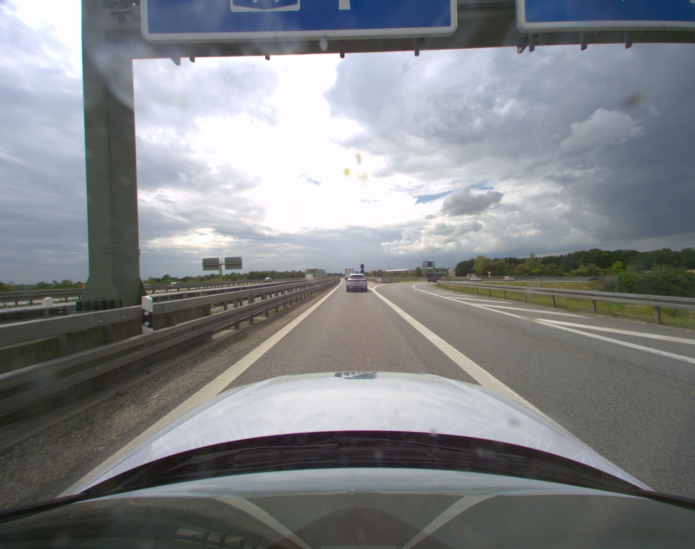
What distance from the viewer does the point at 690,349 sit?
4.88m

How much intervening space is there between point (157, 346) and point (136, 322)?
0.67 meters

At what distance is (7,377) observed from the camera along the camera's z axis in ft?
8.03

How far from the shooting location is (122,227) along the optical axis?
460 centimetres

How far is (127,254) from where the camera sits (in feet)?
15.5

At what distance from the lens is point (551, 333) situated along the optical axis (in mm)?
6324

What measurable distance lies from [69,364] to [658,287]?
109 metres

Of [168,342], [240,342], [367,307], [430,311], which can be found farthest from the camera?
[367,307]

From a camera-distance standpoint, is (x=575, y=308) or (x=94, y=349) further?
(x=575, y=308)

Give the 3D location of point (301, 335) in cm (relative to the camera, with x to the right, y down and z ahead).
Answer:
(-129, 156, 661)

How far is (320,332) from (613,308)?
12.7 m

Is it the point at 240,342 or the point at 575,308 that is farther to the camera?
the point at 575,308

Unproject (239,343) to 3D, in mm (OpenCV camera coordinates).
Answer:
(-2607, 1615, 6027)

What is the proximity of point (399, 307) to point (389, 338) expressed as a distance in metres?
5.66

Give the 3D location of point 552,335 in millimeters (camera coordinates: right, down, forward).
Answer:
(4781, 1467, 6214)

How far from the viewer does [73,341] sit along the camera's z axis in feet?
10.4

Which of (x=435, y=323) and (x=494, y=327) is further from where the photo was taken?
(x=435, y=323)

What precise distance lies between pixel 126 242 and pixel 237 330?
394 cm

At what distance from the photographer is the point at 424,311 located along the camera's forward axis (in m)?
10.4

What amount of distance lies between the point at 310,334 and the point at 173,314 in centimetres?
301

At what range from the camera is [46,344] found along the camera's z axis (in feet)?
9.70

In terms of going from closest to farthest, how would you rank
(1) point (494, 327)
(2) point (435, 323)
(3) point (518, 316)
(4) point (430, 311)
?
(1) point (494, 327), (2) point (435, 323), (3) point (518, 316), (4) point (430, 311)

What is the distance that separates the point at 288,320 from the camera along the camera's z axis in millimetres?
9186
